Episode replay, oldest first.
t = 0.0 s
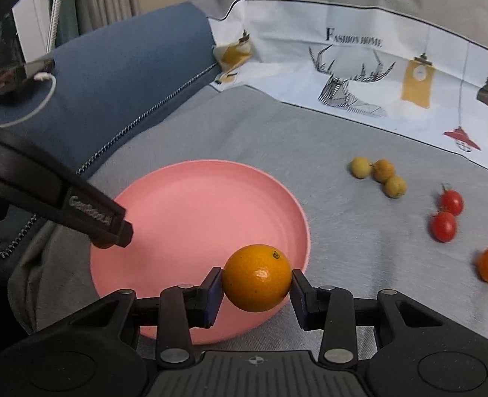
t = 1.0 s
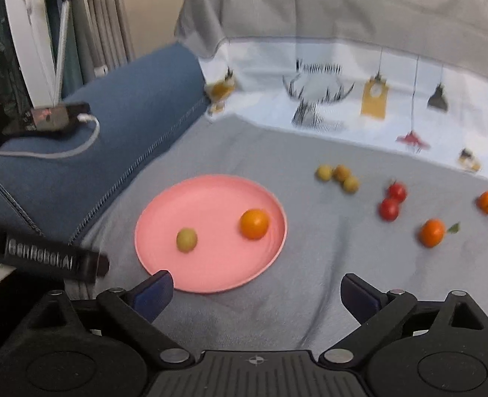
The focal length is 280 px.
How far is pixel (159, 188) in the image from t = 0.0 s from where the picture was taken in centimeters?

29.7 cm.

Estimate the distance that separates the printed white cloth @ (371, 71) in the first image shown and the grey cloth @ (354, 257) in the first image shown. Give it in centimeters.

41.2 cm.

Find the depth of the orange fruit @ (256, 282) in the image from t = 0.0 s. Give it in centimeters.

12.1 cm.

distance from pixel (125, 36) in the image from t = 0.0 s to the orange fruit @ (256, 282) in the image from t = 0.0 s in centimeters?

41.5 cm.

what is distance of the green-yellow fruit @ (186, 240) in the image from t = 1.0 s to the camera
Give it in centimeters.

34.8 cm.

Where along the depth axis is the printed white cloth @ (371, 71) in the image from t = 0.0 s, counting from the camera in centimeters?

47.2 cm.

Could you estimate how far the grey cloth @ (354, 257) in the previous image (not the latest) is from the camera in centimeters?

24.6 cm.

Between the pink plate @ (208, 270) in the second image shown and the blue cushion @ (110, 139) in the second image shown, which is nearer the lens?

The pink plate.

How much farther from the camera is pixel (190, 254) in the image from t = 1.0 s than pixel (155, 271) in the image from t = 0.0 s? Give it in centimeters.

11.3 cm.

